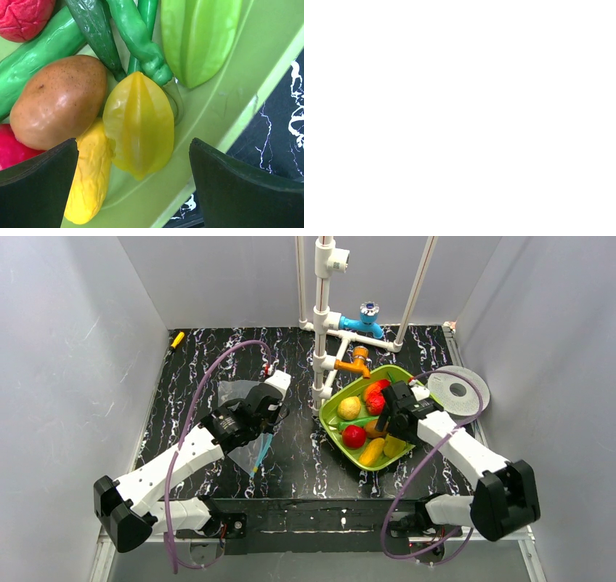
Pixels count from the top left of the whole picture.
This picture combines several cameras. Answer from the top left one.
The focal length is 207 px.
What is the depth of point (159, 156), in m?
0.178
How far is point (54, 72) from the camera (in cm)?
14.2
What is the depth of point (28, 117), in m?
0.143
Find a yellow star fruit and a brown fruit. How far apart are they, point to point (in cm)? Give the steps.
Yellow star fruit: pixel (139, 121), depth ≈ 15.3 cm
Brown fruit: pixel (58, 99), depth ≈ 14.0 cm
Offset across the image ≈ 5.7 cm
Depth offset = 15.3 - 14.0 = 1.3 cm
Straight-line distance = sqrt(offset across the image^2 + depth offset^2) = sqrt(5.7^2 + 1.3^2) = 5.8 cm
